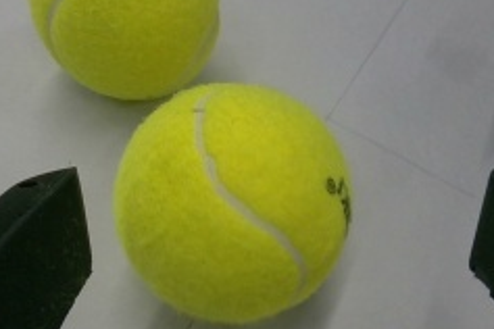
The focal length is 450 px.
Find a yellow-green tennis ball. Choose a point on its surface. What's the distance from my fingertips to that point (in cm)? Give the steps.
Where the fingertips would meet: pixel (272, 211), depth ~ 10.8 cm
Yellow-green tennis ball: pixel (128, 32), depth ~ 14.4 cm
Forward = object depth - fingertip depth = 14.4 - 10.8 = 3.6 cm
Right of the fingertips ~ -4.4 cm
Down from the fingertips ~ -5.9 cm
Total distance = sqrt(forward**2 + right**2 + down**2) = sqrt(3.6**2 + (-4.4)**2 + (-5.9)**2) = 8.2 cm
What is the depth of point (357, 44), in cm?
22.6
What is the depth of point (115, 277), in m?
0.150
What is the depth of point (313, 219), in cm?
10.6
